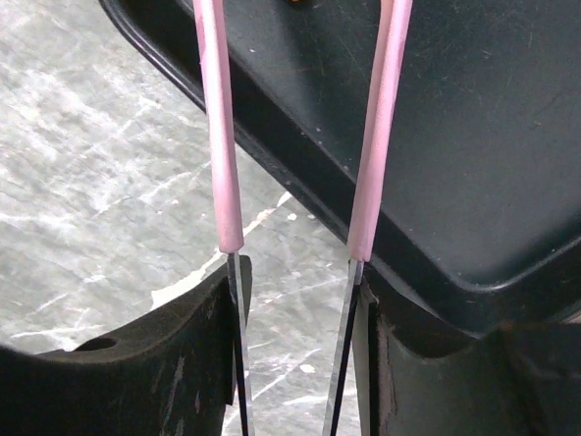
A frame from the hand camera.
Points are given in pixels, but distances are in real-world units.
Going straight from the spot at [248, 55] to the spot at [580, 89] covers 5.1 inches.
Going straight from the spot at [418, 171] to the spot at [192, 189] covers 3.9 inches.
Going straight from the spot at [435, 63] to the spot at [447, 116] covers 0.9 inches.
The depth of the spot at [209, 261] is 8.2 inches.
